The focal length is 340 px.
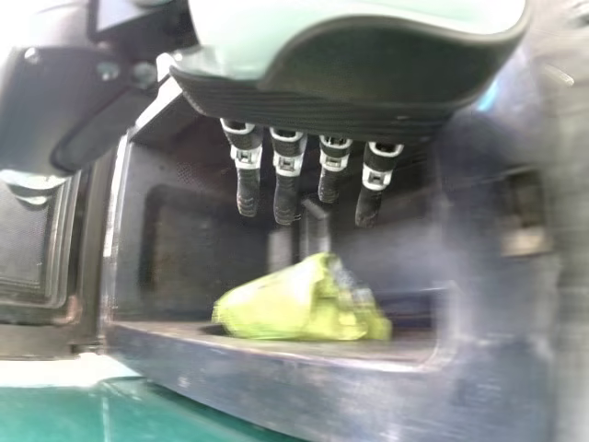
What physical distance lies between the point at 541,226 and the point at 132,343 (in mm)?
266

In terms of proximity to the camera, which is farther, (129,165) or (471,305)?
(129,165)

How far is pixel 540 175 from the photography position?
0.247 feet

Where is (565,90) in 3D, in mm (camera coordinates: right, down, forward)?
(64, -33, 72)

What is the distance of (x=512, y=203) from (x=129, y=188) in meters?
0.329

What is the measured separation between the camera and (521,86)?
3.16 inches

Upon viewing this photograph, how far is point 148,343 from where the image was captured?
209 millimetres

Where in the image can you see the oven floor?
(276, 350)

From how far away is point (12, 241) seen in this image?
0.222 meters

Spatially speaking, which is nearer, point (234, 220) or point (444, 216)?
point (444, 216)

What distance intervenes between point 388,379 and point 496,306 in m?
0.042

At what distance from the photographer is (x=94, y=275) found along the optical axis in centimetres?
28.1

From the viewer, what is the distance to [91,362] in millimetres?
254

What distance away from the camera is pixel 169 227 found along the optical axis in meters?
0.337

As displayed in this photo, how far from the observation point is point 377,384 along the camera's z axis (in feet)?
0.333

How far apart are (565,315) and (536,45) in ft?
0.237

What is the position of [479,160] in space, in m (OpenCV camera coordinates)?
(0.044, -0.015, 0.088)

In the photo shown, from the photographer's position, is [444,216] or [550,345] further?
[444,216]
